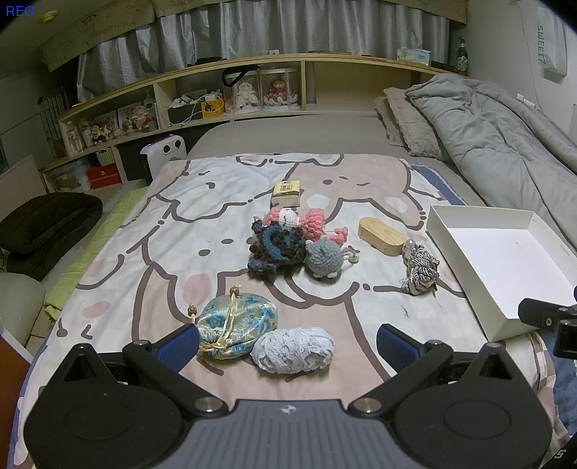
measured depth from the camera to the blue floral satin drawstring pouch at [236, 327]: 27.4 cm
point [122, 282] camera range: 35.0 cm
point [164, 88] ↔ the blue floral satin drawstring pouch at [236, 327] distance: 130.3 cm
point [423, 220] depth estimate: 47.7 cm
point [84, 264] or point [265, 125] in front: Point [84, 264]
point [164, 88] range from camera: 101.1 cm
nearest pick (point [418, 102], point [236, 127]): Point [418, 102]
